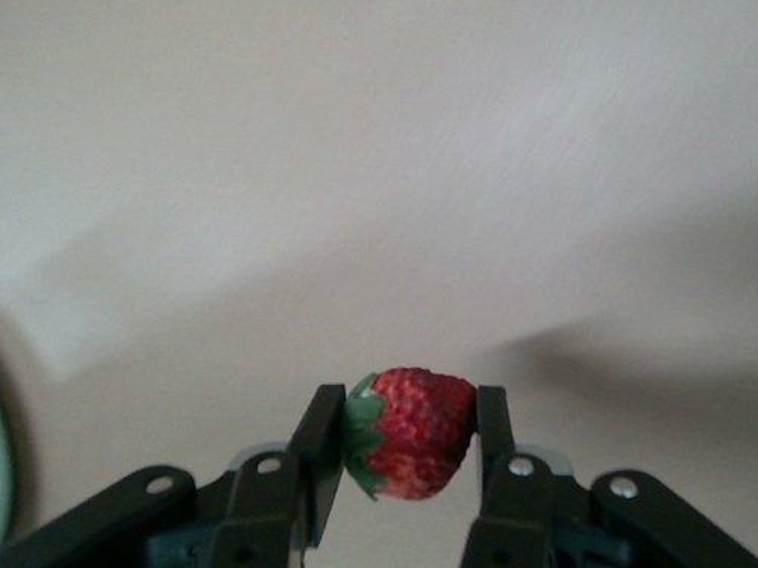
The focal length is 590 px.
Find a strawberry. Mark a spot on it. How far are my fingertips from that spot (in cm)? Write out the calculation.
Where the fingertips would meet: at (413, 420), depth ≈ 16.4 cm
Strawberry: at (410, 417), depth ≈ 14.0 cm
Ahead = object depth − fingertip depth = 14.0 − 16.4 = -2.4 cm
Right of the fingertips ≈ 0.1 cm
Down from the fingertips ≈ -0.9 cm
Total distance = √(ahead² + right² + down²) = √((-2.4)² + 0.1² + (-0.9)²) = 2.6 cm
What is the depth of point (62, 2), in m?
0.31
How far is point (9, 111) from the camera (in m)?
0.34
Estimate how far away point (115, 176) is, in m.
0.31
